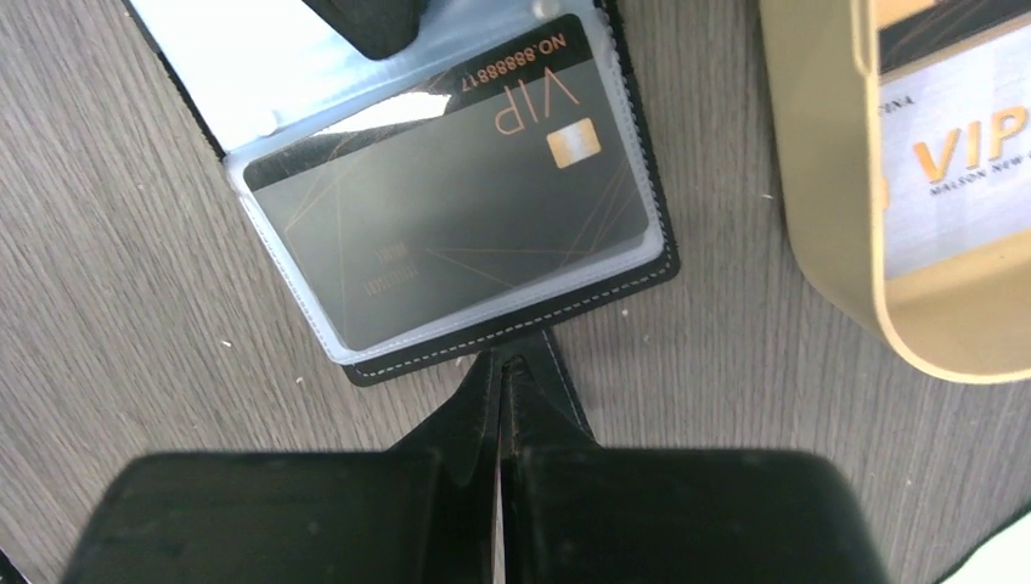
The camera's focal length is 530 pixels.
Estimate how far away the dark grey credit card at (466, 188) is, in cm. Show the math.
True size ≈ 8.4 cm
Edge pixels: (299, 267), (614, 120)
Size in the image = √((614 − 299)² + (267 − 120)²) = 348 px
Depth = focal length × true size ÷ size in the image = 530 × 8.4 ÷ 348 = 12.8 cm
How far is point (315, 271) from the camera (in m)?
0.132
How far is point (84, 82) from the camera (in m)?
0.124
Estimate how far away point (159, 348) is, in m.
0.155
